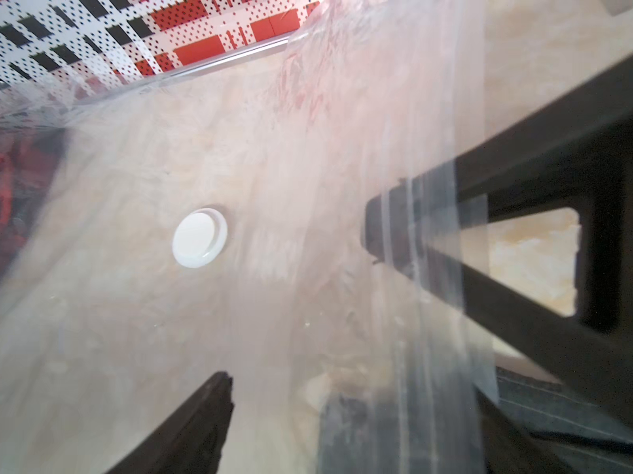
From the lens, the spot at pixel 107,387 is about 0.235m away.
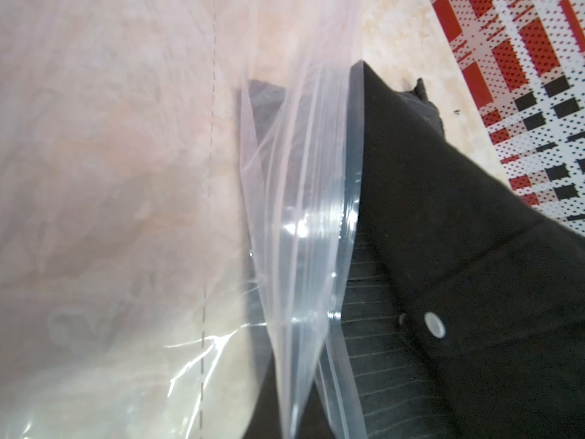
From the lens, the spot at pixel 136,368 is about 0.137m away.
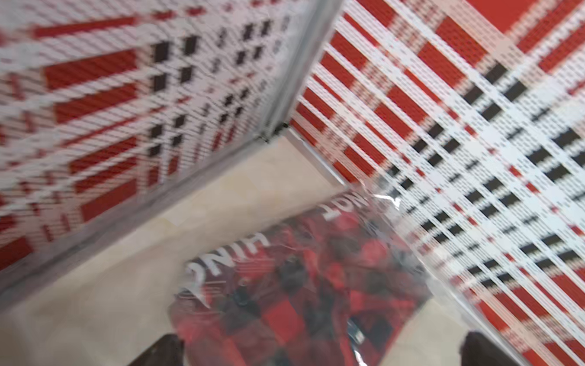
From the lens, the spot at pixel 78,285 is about 0.305m away.
